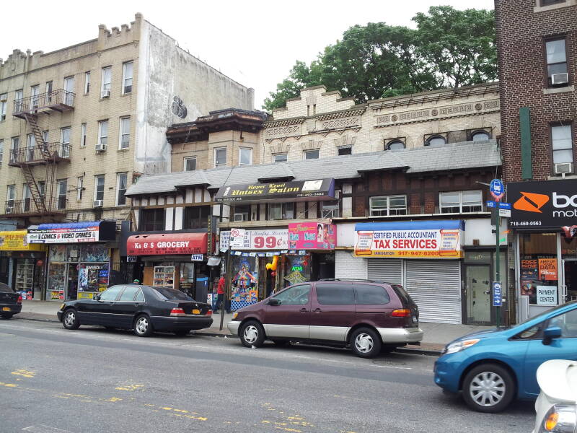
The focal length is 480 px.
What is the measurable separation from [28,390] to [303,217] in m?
14.1

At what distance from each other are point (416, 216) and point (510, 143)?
157 inches

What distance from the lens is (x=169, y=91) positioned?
28.3 metres

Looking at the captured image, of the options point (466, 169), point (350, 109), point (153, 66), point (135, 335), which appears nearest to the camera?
point (135, 335)

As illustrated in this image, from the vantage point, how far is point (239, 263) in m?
21.2

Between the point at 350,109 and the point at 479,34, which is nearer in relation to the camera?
the point at 350,109

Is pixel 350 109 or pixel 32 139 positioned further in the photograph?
pixel 32 139

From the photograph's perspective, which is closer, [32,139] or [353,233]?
[353,233]

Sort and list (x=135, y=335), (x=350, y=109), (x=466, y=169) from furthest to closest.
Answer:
(x=350, y=109)
(x=466, y=169)
(x=135, y=335)

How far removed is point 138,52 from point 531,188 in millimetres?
21585

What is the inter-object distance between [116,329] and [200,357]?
22.8ft

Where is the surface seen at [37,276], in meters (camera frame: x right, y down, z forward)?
(-15.09, 3.57, 28.72)

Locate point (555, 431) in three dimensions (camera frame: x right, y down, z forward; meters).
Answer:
(1.62, 1.30, 2.91)

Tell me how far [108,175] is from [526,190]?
2120cm

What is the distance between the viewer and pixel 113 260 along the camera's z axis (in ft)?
83.0

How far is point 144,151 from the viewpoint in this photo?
26219 millimetres

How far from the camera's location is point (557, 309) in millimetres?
6621

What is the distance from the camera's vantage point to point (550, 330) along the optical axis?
5988 mm

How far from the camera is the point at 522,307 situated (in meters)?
15.5

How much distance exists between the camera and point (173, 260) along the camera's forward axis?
23266 mm

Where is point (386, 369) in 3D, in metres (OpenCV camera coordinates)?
(1.97, 3.07, 9.59)

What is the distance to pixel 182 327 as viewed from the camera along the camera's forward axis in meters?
13.9

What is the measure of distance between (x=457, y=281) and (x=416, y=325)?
20.5 feet
